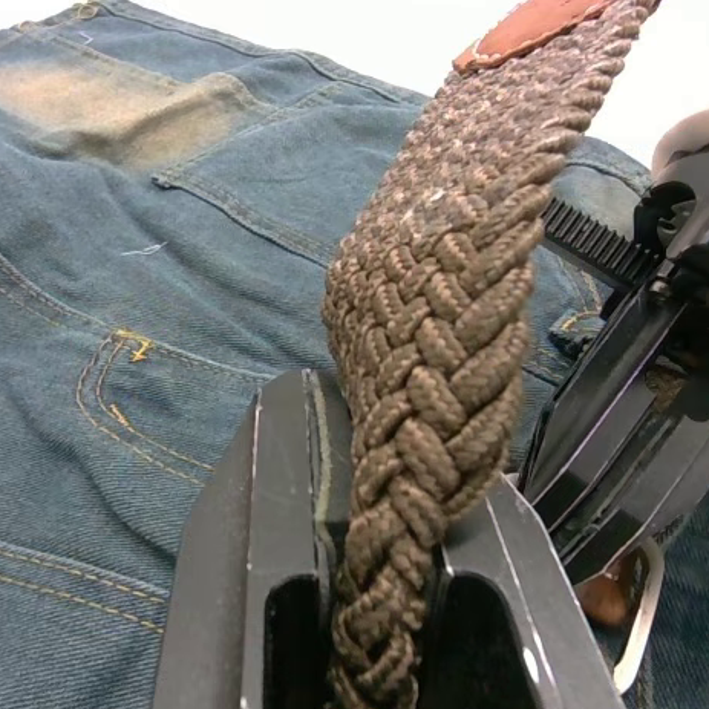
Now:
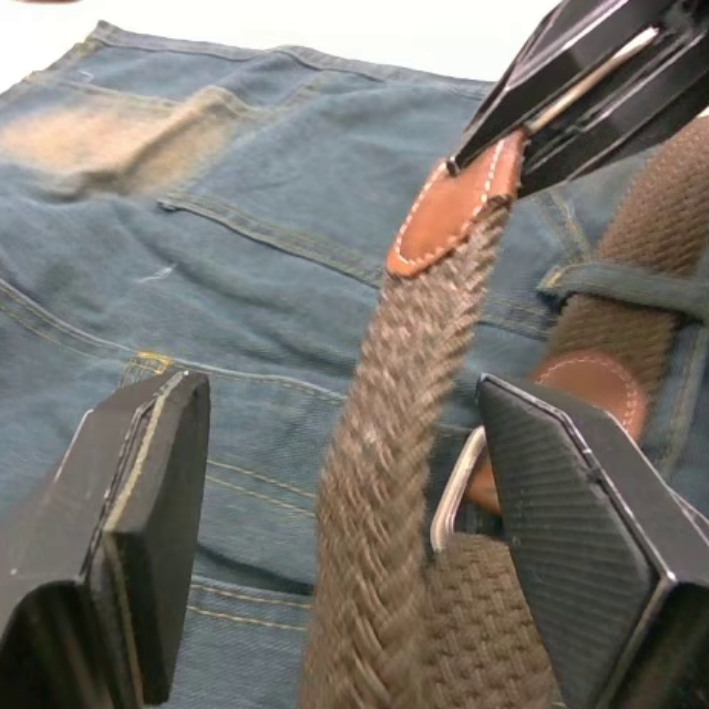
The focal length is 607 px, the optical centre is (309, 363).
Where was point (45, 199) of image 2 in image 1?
[28, 150]
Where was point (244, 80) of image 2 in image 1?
[256, 74]
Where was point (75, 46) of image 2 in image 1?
[76, 7]
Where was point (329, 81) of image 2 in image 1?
[343, 92]
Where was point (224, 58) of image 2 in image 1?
[235, 50]
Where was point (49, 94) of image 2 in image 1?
[42, 47]
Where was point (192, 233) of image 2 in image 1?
[187, 214]
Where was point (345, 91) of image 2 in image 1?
[359, 103]
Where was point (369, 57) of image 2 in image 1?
[384, 78]
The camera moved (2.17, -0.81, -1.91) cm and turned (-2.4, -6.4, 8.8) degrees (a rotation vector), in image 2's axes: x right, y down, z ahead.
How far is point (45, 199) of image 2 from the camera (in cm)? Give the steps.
In image 1: (28, 150)
Lens distortion: small
With the camera's turn undone = (28, 150) rotated by (2.4, 6.4, -8.8) degrees = (74, 171)
Shift in x = 74 - 45 = 29 px
Pixels from centre = 74 - 309 = -235 px
Depth = (focal length × move right - pixels from centre × move ahead) / shift = (607 × 2.17 - (-235) × (-1.91)) / 29 = (1317.19 - 448.85) / 29 = 868.34 / 29 = 29.9 cm
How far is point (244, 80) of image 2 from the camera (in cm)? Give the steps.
In image 1: (256, 74)
Lens distortion: small
With the camera's turn undone = (256, 74) rotated by (2.4, 6.4, -8.8) degrees = (277, 51)
Shift in x = 277 - 244 = 33 px
Pixels from centre = 277 - 309 = -32 px
Depth = (focal length × move right - pixels from centre × move ahead) / shift = (607 × 2.17 - (-32) × (-1.91)) / 33 = (1317.19 - 61.12) / 33 = 1256.07 / 33 = 38.1 cm
